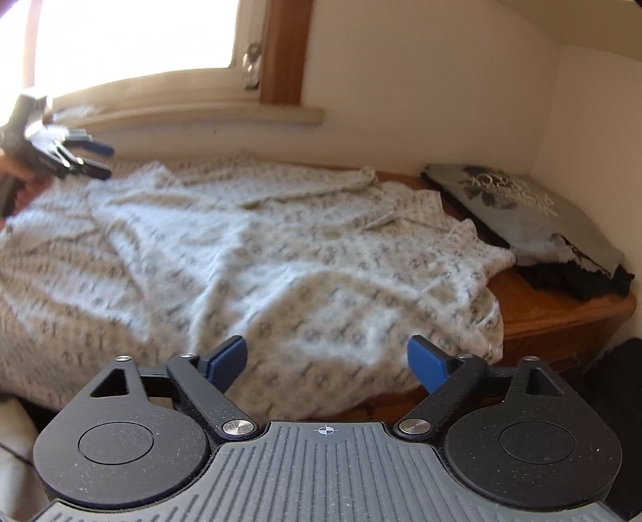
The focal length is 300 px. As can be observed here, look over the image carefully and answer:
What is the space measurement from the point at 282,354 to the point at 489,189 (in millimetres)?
485

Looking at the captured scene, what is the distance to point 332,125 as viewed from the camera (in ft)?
1.611

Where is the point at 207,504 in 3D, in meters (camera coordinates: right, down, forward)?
(-0.019, 0.038, 0.033)

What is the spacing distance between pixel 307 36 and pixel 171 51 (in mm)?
291

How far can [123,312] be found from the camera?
0.647 feet

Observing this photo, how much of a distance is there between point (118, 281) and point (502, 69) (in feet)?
2.501

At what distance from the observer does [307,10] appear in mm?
362

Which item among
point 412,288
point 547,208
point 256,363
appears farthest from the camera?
point 547,208

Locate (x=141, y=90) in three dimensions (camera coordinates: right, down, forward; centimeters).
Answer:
(-38.2, -36.2, 44.6)

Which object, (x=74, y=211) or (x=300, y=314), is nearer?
(x=300, y=314)

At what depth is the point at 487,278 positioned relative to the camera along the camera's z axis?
29.2 centimetres

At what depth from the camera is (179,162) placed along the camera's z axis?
18.40 inches

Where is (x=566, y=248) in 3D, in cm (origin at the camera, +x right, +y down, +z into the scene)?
(35.0, -2.7, 33.5)

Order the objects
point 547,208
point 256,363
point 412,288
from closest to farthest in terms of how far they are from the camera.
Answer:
1. point 256,363
2. point 412,288
3. point 547,208

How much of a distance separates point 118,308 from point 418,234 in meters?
0.343

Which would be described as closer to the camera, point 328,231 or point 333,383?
point 333,383

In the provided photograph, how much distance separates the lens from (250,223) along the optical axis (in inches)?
12.73

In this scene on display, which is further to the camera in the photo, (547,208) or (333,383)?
(547,208)

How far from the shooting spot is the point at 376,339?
0.215 metres

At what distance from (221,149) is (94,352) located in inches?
16.16

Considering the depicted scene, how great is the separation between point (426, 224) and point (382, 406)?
264mm

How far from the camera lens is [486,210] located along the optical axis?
425mm

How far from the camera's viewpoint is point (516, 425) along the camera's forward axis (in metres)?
0.049
